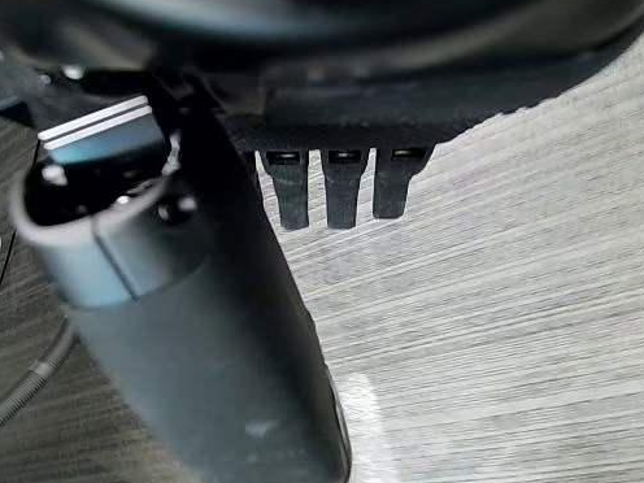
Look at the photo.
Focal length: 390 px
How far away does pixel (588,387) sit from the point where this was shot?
The camera is 479 millimetres from pixel (588,387).
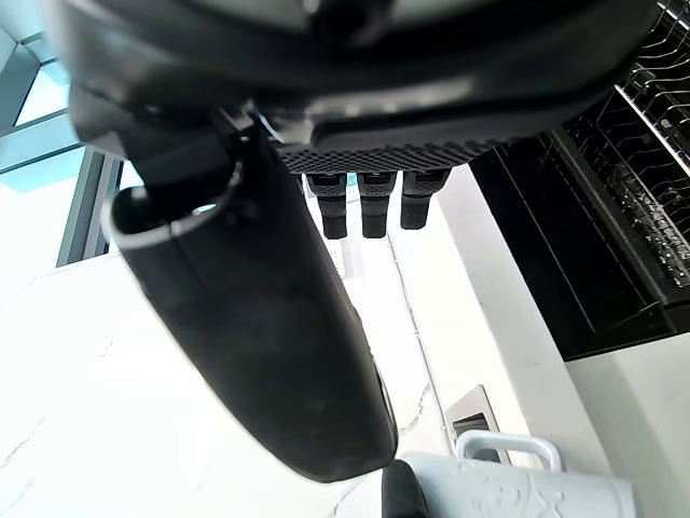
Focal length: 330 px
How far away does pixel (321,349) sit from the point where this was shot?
The camera is 65 millimetres from pixel (321,349).
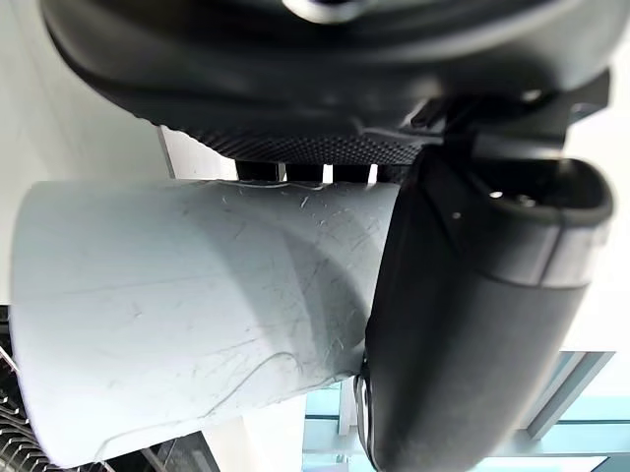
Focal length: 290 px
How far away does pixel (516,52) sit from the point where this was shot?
The camera is 40 millimetres from pixel (516,52).
